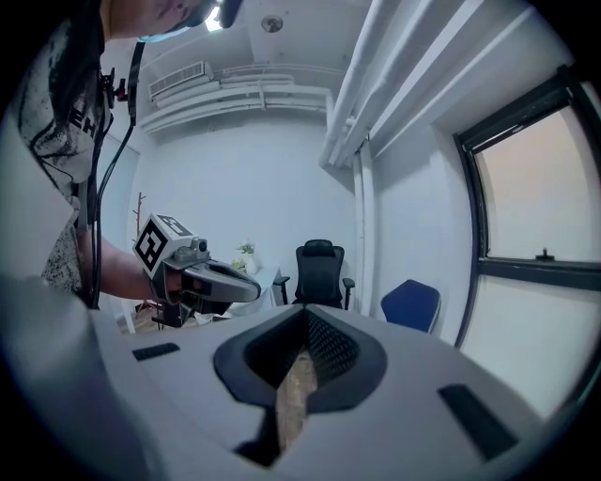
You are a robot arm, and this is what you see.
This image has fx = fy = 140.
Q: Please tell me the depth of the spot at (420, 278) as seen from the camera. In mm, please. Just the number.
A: 806
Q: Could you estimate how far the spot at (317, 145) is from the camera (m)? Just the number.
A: 1.663
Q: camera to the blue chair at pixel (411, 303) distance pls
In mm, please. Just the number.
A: 639
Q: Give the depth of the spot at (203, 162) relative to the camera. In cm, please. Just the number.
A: 155.5
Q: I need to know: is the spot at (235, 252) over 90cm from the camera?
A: Yes.
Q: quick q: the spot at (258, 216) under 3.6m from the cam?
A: Yes.
